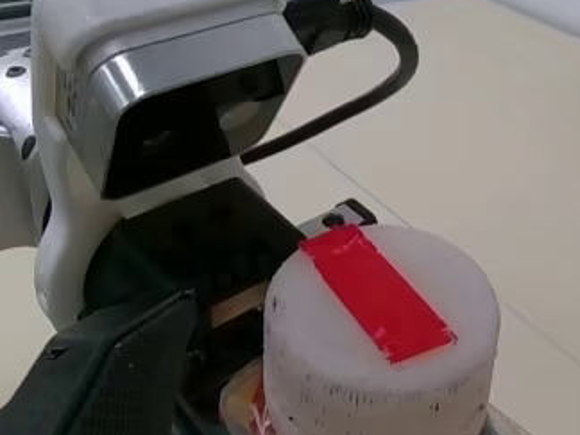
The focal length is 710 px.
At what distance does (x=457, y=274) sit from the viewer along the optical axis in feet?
0.359

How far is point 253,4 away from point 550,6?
72.0 cm

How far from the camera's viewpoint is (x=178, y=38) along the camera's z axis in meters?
0.126

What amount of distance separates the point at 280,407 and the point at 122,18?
0.222 feet

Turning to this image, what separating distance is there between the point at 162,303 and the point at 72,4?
5.6cm

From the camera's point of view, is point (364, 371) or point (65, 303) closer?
point (364, 371)

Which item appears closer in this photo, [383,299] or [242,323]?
[383,299]

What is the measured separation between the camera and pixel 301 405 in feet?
0.335

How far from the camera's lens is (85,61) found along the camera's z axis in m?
0.123

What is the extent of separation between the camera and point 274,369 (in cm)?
10.7

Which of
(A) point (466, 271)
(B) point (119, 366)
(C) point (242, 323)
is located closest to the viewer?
(B) point (119, 366)

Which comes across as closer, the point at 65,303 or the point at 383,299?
the point at 383,299

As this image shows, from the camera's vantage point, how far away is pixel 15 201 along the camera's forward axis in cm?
22.3

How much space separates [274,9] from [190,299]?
63 mm

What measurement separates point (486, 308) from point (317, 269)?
0.088 ft

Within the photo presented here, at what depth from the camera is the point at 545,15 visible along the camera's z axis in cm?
76.9

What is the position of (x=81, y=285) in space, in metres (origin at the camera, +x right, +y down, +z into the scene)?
(-0.051, 0.017, 0.180)

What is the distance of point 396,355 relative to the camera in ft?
0.320

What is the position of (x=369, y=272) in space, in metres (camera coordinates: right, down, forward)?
(0.013, 0.009, 0.109)

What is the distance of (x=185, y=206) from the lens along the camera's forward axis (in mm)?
171

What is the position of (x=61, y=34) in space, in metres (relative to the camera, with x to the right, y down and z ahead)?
(-0.037, -0.030, 0.121)

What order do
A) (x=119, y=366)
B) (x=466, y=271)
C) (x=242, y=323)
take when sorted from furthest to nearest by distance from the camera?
(x=242, y=323) → (x=466, y=271) → (x=119, y=366)

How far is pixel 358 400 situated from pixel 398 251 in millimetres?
27
